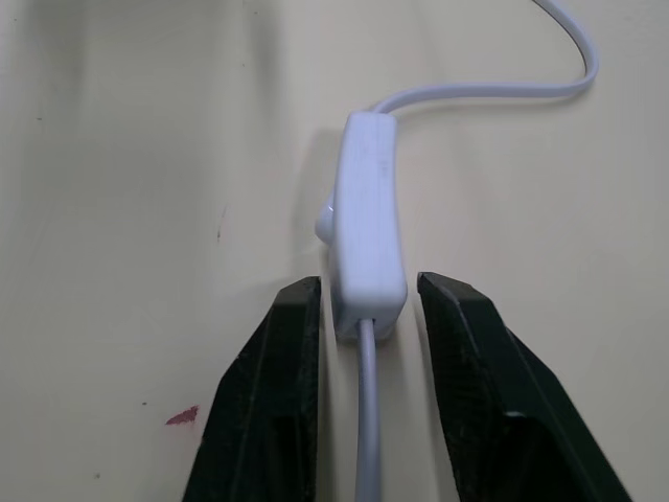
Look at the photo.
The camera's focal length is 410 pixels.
Any idea how far the switch at 369,226 is from the point at 318,158?
[A] 2.5 in [B] 3.6 in
Answer: [A]
Guess how far the switch at 369,226 is from the lens.
[A] 1.8 in [B] 2.5 in [C] 3.6 in [D] 1.2 in
Answer: [C]
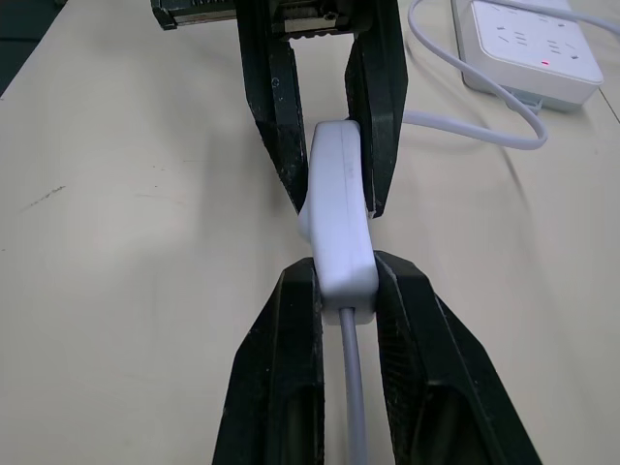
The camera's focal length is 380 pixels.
Any idea how far the point at 535,84 is from the point at 289,134?
[A] 4.2 in [B] 18.7 in [C] 8.9 in [D] 2.0 in
Answer: [C]
Guess how far the point at 380,97 is from the lens.
[A] 9.6 in [B] 6.5 in [C] 4.4 in
Answer: [C]
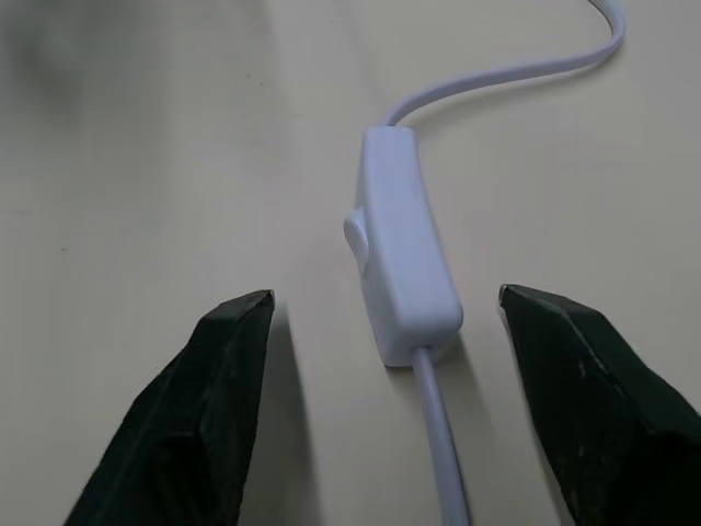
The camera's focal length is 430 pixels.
Any idea how far the point at 345,452 is from the switch at 399,247?
[A] 2.7 in [B] 1.8 in [C] 4.1 in [D] 6.1 in
Answer: [B]
Guess how far the switch at 399,247 is from the lens.
[A] 1.9 in [B] 3.7 in
Answer: [B]
